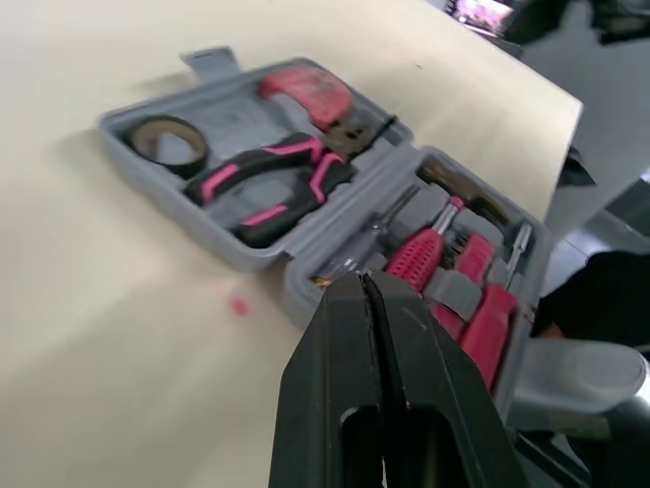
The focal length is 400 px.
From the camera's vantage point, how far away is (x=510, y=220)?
292 mm

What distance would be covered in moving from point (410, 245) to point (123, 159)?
0.512ft

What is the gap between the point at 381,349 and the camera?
0.219 ft

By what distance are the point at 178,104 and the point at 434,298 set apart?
7.08 inches

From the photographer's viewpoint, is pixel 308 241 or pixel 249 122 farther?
pixel 249 122

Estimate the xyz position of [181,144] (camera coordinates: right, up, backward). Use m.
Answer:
(-0.078, 0.052, -0.211)

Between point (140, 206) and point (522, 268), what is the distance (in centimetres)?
22.9

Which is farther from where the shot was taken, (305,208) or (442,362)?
(305,208)

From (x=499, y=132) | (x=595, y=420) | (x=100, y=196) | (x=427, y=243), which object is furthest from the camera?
(x=499, y=132)

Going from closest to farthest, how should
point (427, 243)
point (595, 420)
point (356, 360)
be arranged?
point (356, 360) < point (427, 243) < point (595, 420)

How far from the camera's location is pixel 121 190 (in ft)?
0.638

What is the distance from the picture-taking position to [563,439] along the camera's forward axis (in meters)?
0.343

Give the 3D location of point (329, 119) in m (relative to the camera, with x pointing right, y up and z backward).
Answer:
(0.001, 0.087, -0.281)

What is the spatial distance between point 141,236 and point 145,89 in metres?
0.116

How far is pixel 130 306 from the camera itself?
164 millimetres

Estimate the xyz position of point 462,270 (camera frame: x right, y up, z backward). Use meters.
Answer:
(0.078, -0.016, -0.232)

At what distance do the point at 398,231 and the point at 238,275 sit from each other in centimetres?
9.9

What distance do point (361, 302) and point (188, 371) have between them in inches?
4.31

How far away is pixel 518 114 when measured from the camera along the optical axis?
48.2cm

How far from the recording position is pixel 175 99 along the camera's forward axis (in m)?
0.229

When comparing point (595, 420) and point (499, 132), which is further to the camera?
point (499, 132)

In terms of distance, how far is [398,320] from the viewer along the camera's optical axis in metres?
0.070

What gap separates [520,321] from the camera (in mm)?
220
